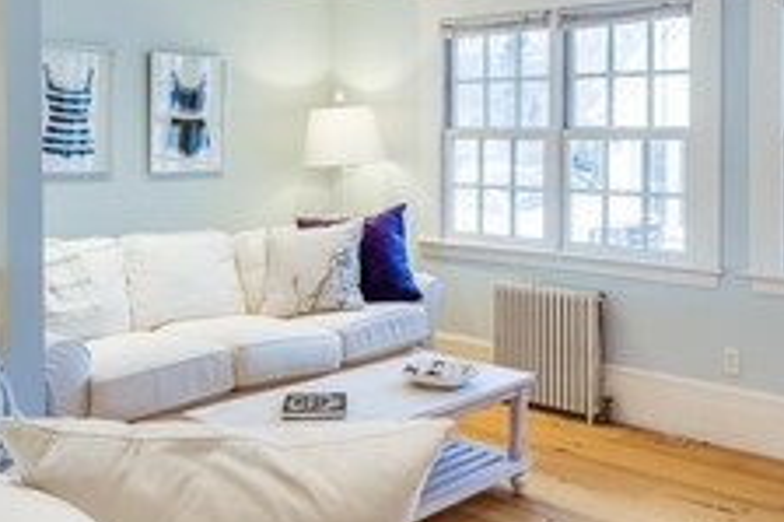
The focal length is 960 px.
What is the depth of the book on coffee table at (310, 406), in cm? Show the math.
Endpoints: (280, 406), (348, 406)
Real size ≈ 22.3 cm
Size in the image = 348 - 280 = 68 px
Distance from the camera = focal length * real size / size in the image = 960 * 22.3 / 68 = 314.8 cm
